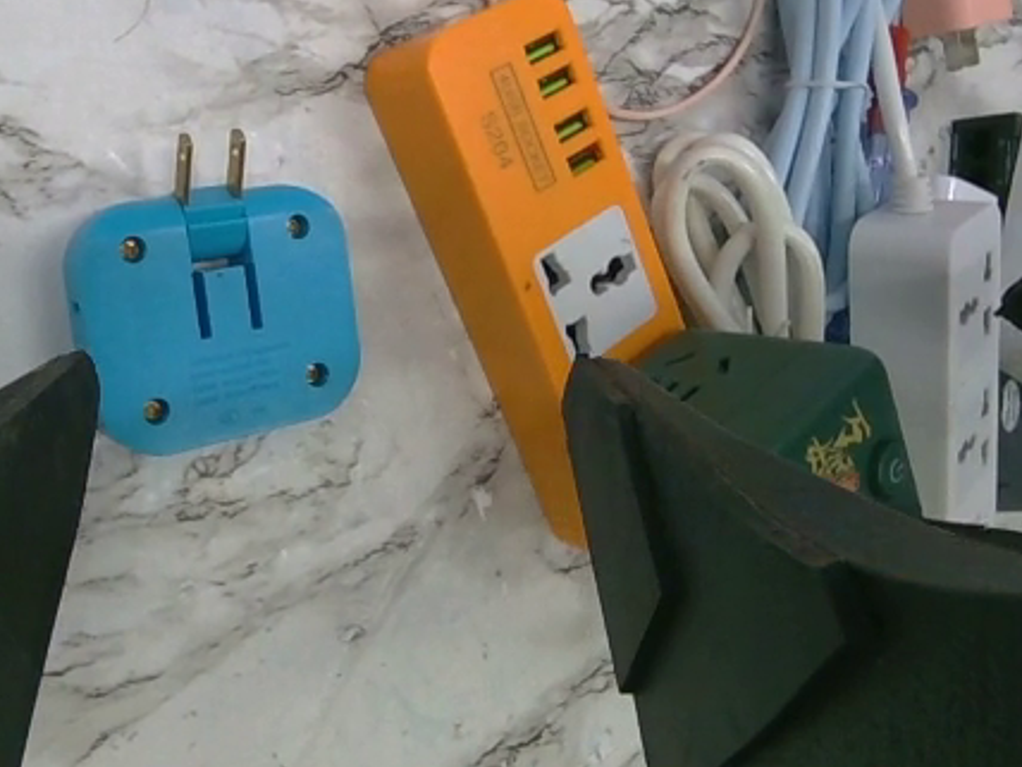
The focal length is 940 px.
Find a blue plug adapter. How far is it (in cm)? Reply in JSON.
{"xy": [211, 295], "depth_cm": 21.3}
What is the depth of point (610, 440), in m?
0.130
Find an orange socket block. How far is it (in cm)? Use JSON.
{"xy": [493, 111], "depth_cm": 23.3}
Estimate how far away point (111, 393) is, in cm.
20.1
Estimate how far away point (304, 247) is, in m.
0.224
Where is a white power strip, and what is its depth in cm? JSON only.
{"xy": [927, 273], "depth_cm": 29.1}
